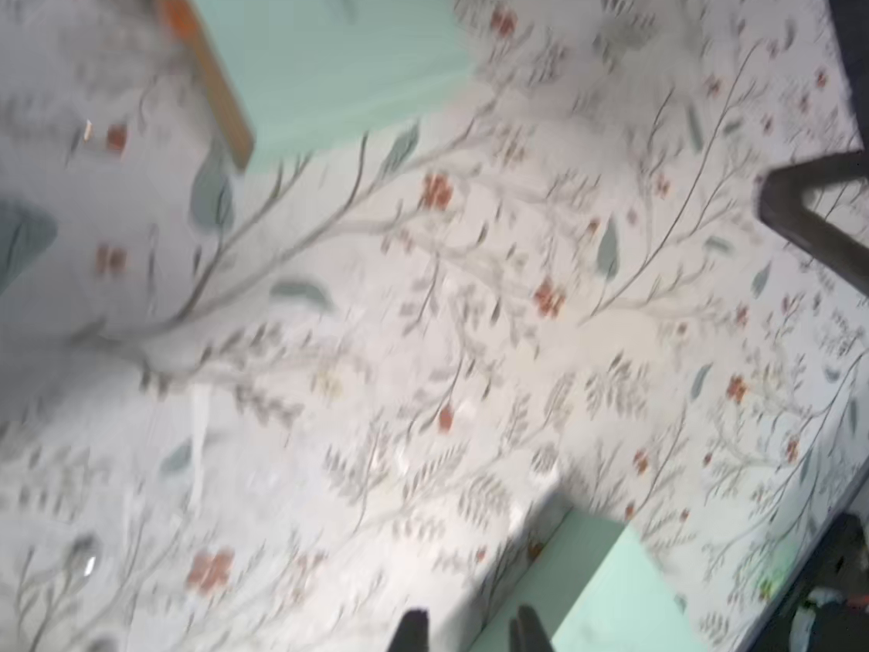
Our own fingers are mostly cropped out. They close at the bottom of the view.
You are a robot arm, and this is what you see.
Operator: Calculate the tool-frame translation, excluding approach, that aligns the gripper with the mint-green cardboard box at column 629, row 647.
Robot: The sideways and vertical offset from the gripper's axis to the mint-green cardboard box at column 629, row 647 is 7.4 centimeters right and 13.3 centimeters down.
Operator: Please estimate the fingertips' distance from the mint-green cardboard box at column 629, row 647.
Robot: About 17.6 centimeters from the mint-green cardboard box at column 629, row 647.
